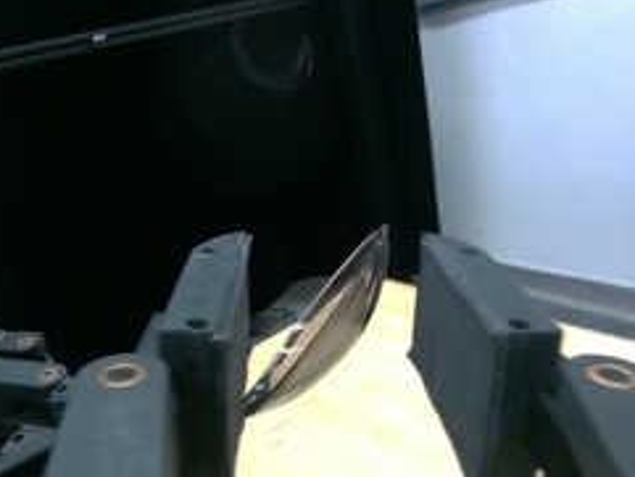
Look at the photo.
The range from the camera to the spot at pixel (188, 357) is 7 centimeters.
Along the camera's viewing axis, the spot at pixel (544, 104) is 159 centimeters out.
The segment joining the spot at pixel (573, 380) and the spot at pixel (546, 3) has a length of 164 centimeters.
